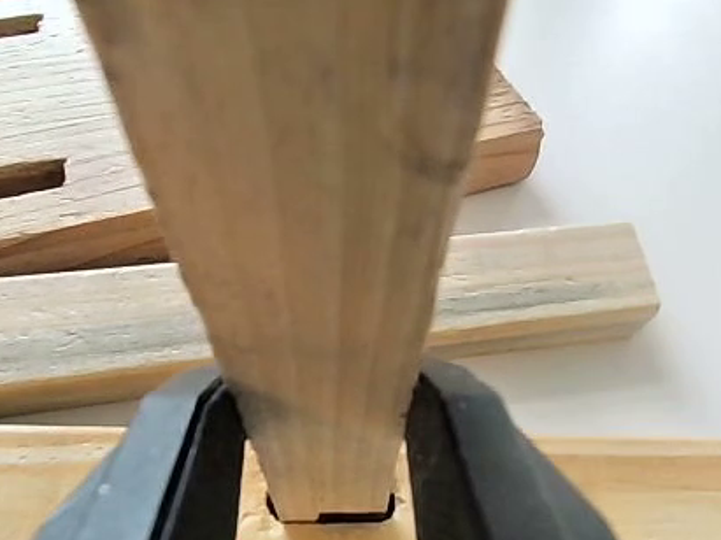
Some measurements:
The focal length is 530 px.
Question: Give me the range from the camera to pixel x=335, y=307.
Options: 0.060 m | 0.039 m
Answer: 0.060 m

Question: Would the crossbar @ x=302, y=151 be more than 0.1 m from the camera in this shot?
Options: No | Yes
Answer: No

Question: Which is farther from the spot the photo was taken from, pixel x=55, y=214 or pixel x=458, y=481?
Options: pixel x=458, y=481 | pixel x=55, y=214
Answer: pixel x=55, y=214

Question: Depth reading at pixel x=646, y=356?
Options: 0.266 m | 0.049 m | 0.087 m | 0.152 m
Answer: 0.152 m

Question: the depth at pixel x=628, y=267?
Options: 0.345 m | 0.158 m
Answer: 0.158 m

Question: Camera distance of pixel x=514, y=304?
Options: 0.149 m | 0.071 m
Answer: 0.149 m

